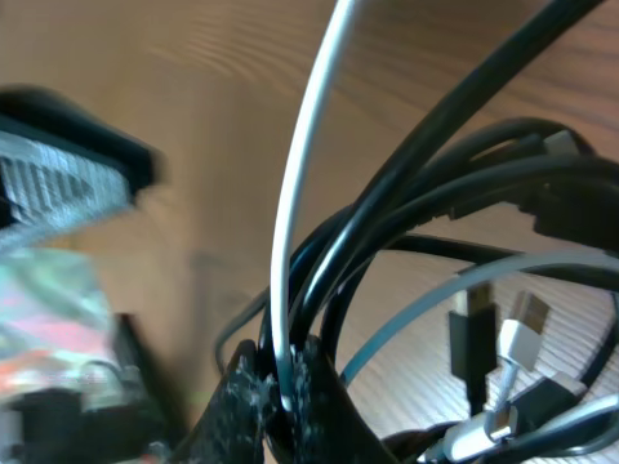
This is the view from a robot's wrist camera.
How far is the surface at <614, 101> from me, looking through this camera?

That's 8.1 inches.

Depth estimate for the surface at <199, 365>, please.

Somewhere near 18.0 inches.

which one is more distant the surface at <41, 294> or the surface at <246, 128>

I'd go with the surface at <41, 294>.

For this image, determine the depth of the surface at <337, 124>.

Estimated at 13.3 inches.

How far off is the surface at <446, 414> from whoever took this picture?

The camera is 9.8 inches from the surface at <446, 414>.

